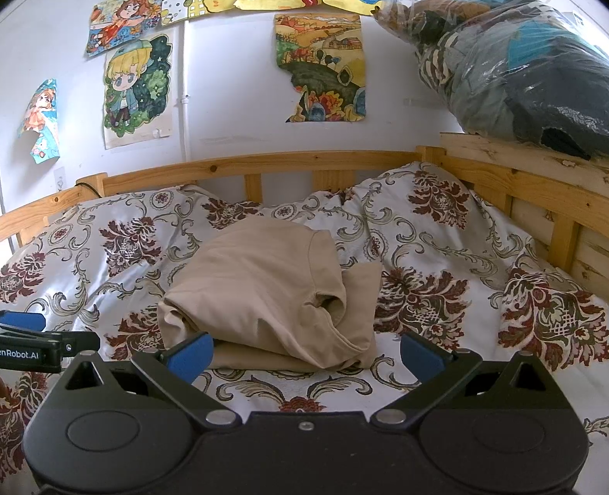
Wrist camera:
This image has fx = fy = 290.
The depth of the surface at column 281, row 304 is 34.5 cm.
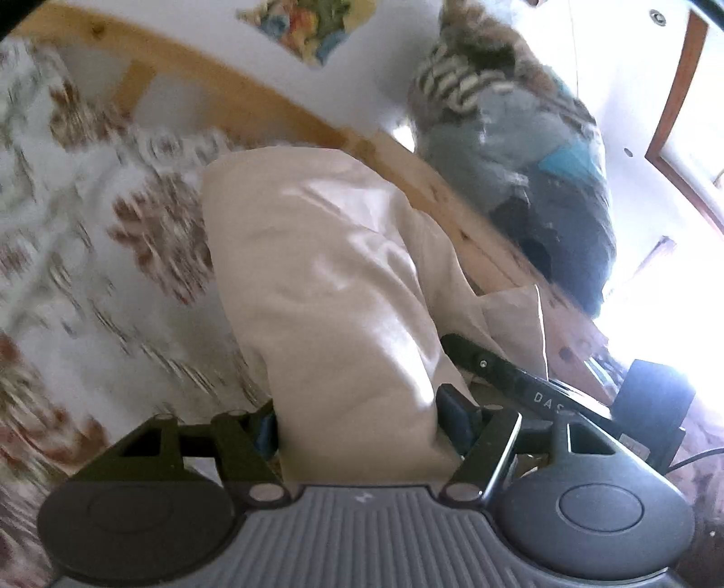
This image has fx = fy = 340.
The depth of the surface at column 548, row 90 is 51.4 cm.
